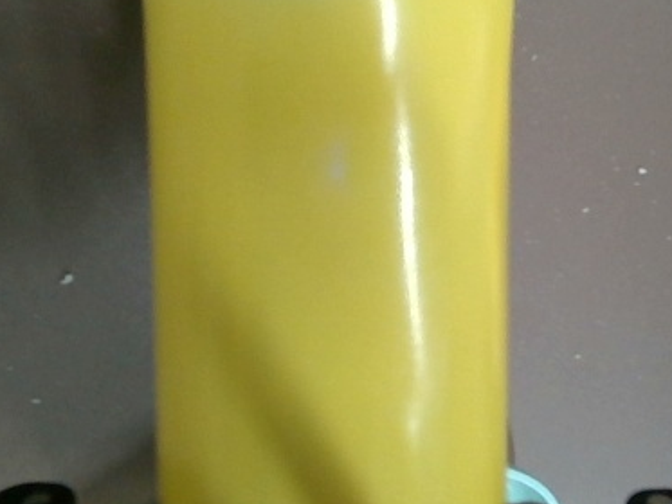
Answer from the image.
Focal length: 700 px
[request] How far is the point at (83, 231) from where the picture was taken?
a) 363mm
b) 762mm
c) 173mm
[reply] c) 173mm
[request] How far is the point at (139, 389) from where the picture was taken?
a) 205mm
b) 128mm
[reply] a) 205mm
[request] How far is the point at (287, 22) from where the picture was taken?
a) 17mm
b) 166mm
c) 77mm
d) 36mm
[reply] c) 77mm
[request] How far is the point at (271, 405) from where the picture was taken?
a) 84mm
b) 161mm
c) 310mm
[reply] a) 84mm
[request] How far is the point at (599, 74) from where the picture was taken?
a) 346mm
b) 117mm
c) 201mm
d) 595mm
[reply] c) 201mm
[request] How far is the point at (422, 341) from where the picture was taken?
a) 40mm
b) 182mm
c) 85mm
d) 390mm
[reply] c) 85mm
